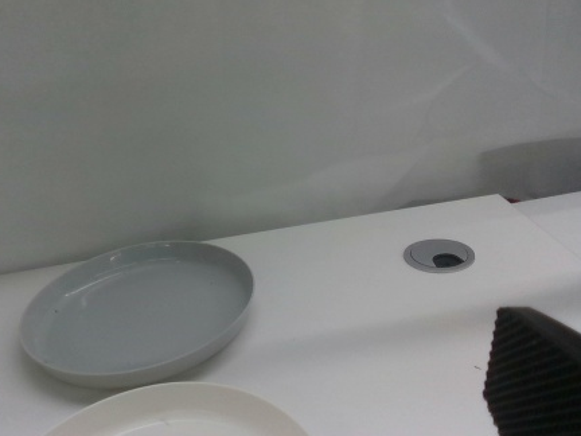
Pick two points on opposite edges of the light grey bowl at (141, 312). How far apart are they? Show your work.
Real span ~ 18.4 cm
Edge pixels: (26, 349), (252, 280)
Apparent span = sqrt((252 - 26)**2 + (349 - 280)**2) = 236 px
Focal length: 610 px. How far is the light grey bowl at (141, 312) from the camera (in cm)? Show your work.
Distance = focal length * real span / apparent span = 610 * 18.4 / 236 = 47.6 cm
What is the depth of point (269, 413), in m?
0.354
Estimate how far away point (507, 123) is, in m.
0.644
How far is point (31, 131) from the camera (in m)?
0.568
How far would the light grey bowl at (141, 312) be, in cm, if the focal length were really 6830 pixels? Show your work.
Distance = focal length * real span / apparent span = 6830 * 18.4 / 236 = 532.5 cm
